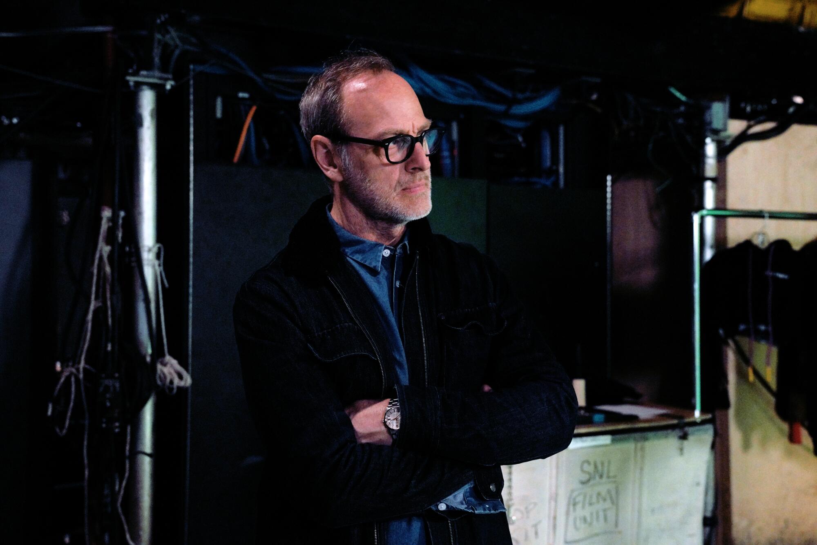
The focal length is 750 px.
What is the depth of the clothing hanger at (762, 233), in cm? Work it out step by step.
Endpoints: (768, 218), (752, 242)
Real size: about 16.2 cm
Size in the image = sqrt((768 - 752)^2 + (242 - 218)^2) = 29 px
Depth = focal length * real size / size in the image = 750 * 16.2 / 29 = 419.0 cm
